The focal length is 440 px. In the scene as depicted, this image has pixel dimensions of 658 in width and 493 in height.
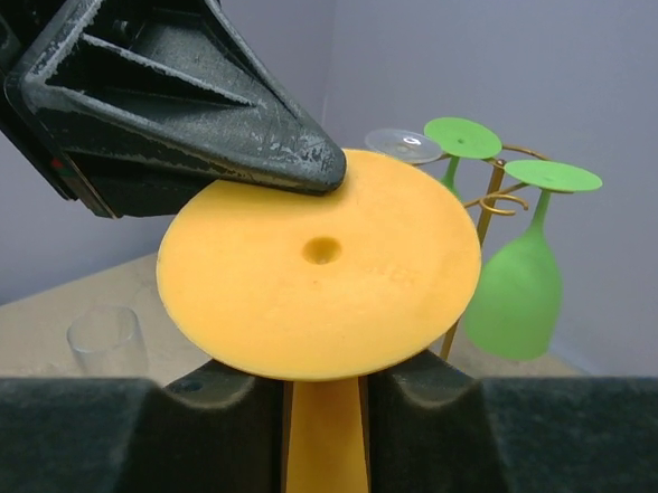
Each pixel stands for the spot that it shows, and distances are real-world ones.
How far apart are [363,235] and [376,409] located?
0.132 ft

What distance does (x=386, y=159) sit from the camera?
0.406 feet

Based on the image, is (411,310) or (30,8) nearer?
(411,310)

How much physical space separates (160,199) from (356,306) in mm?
78

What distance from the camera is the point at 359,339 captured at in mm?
88

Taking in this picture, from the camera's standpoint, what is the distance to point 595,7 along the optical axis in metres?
0.517

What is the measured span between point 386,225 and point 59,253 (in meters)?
0.742

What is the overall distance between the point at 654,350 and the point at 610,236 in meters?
0.166

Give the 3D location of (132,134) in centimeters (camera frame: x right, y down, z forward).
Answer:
(-5.0, -2.9, 11.2)

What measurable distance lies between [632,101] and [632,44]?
0.206 ft

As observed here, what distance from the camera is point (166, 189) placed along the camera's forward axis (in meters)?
0.132

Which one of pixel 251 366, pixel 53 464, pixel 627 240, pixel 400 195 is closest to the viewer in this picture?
pixel 53 464

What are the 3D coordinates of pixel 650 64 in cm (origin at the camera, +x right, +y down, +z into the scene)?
(36.4, -20.6, 49.4)

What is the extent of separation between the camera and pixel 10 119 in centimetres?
12.1

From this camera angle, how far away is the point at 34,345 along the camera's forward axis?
0.588 m

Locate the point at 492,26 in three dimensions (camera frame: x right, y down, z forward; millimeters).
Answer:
(229, -308, 615)

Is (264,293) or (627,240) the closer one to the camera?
(264,293)

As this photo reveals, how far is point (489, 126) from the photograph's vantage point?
666mm

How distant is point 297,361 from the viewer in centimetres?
8.5

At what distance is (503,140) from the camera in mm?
656

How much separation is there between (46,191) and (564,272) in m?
0.773

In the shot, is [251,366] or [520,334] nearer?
[251,366]

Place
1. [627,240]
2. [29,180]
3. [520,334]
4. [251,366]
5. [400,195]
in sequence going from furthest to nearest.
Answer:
[29,180] → [627,240] → [520,334] → [400,195] → [251,366]
